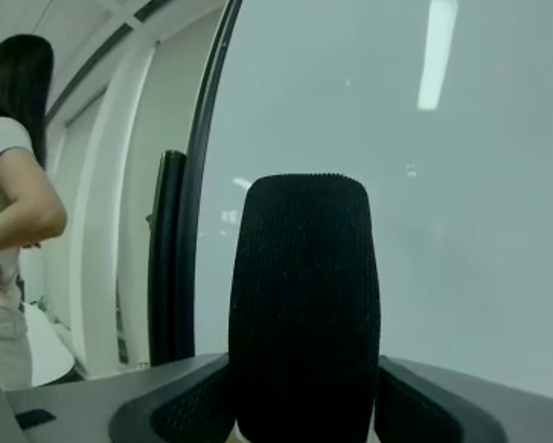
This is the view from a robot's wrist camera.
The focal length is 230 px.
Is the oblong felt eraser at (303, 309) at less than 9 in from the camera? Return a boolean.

true

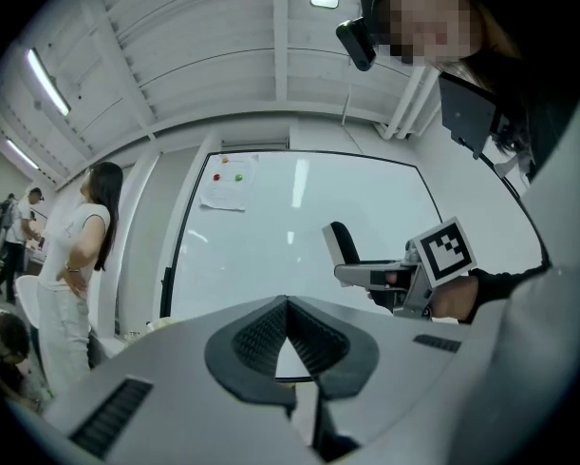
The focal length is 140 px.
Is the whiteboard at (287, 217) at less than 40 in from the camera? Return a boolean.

true

